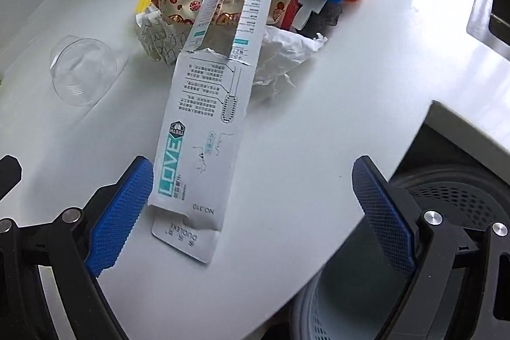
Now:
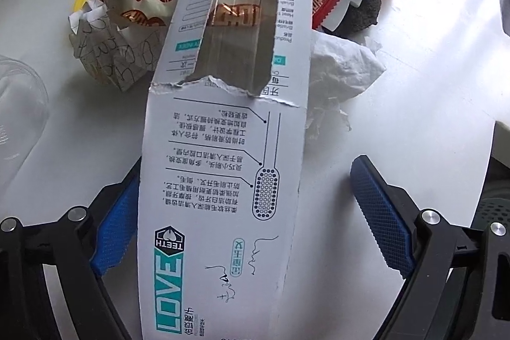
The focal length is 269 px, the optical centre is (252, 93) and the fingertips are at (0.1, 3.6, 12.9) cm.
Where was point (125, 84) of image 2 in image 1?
[169, 59]
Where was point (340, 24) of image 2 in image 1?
[304, 25]
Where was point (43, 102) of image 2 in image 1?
[112, 69]
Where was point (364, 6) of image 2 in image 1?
[324, 13]
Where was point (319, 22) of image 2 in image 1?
[288, 23]
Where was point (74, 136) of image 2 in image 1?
[133, 90]
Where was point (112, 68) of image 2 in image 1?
[162, 49]
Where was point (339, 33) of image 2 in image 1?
[301, 30]
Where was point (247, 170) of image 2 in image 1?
[221, 94]
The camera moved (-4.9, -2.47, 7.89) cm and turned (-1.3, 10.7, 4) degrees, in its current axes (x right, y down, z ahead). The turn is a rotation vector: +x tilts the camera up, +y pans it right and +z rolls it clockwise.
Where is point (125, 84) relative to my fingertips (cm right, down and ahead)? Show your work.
Match in image 1: (169, 59)
Lens distortion: large, but it mostly cancels out here
With the camera's turn undone = (169, 59) rotated by (1.3, -10.7, -4) degrees = (107, 58)
Parallax in y = 58 - 84 = -26 px
Pixels from centre = 58 - 93 = -35 px
Depth = (focal length * move down - pixels from centre * move ahead) / parallax = (269 * (-2.47) - (-35) * 7.89) / (-26) = (-664.43 - (-276.15)) / (-26) = -388.28 / (-26) = 14.9 cm
Right of the camera ≈ -7.7 cm
Down from the camera ≈ -0.6 cm
From the fingertips = (right, down, depth) - fingertips = (-7.7, -0.6, 14.9) - (0.1, 3.6, 12.9) = (-7.8, -4.2, 2.0) cm
Would closing now pinch that exact spot? no
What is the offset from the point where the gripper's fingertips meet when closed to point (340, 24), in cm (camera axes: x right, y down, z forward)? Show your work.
Match in image 1: (304, 25)
Lens distortion: small
With the camera's turn undone = (304, 25) rotated by (1.3, -10.7, -4) degrees = (248, 18)
Parallax in x = 248 - 340 = -92 px
Pixels from centre = 248 - 252 = -4 px
Depth = (focal length * move right - pixels from centre * move ahead) / parallax = (269 * (-4.9) - (-4) * 7.89) / (-92) = (-1318.1 - (-31.56)) / (-92) = -1286.54 / (-92) = 14.0 cm
Right of the camera ≈ 4.8 cm
Down from the camera ≈ -3.8 cm
From the fingertips = (right, down, depth) - fingertips = (4.8, -3.8, 14.0) - (0.1, 3.6, 12.9) = (4.7, -7.4, 1.1) cm
Would closing now pinch that exact spot? no
